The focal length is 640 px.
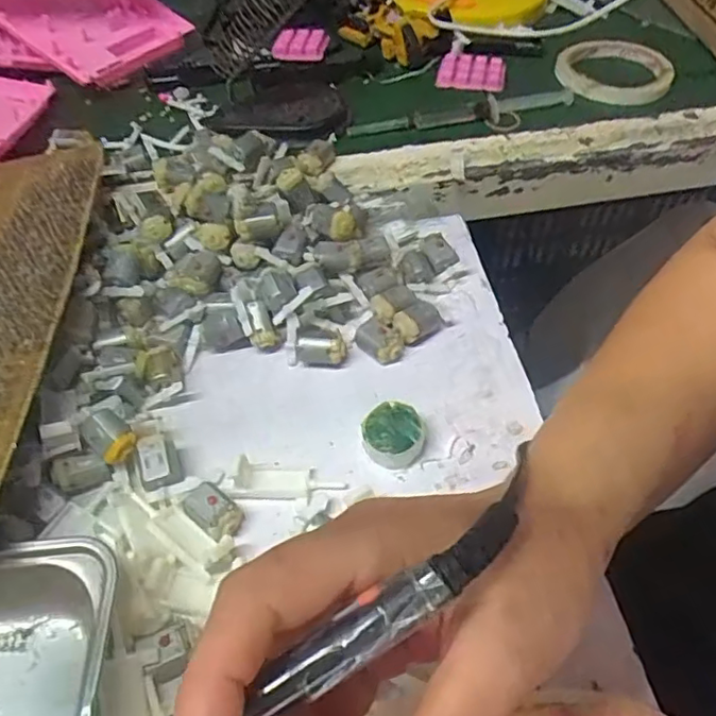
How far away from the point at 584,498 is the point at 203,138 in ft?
1.369

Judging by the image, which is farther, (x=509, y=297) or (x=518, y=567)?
(x=509, y=297)

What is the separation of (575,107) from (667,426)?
0.381 m

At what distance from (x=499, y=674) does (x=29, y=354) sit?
0.268 metres

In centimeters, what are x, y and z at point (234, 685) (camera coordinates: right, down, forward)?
(-2.9, 7.7, 15.1)

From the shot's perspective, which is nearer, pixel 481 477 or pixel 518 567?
pixel 518 567

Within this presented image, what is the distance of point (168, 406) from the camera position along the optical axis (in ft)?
1.221

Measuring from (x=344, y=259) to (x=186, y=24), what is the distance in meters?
0.365

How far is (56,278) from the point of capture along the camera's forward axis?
0.362m

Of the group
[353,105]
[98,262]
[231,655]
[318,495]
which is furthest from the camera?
[353,105]

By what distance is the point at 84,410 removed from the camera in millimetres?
337

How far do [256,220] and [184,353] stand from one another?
3.77 inches

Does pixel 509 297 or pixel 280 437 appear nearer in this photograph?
pixel 280 437

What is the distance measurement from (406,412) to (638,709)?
16.8 centimetres

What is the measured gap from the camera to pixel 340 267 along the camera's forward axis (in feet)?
1.351

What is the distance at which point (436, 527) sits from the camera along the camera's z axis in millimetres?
187

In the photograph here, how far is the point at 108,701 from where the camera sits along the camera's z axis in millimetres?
262

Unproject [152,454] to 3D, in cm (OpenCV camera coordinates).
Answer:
(-10.6, 5.0, 33.0)

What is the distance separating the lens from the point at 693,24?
601mm

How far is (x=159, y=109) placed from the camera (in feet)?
1.858

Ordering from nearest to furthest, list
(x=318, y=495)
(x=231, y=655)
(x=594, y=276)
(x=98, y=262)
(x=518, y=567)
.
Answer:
(x=231, y=655) → (x=518, y=567) → (x=318, y=495) → (x=98, y=262) → (x=594, y=276)

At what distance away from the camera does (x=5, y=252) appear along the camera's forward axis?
381mm

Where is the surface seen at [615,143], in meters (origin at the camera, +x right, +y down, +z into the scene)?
(0.200, -0.166, 0.497)
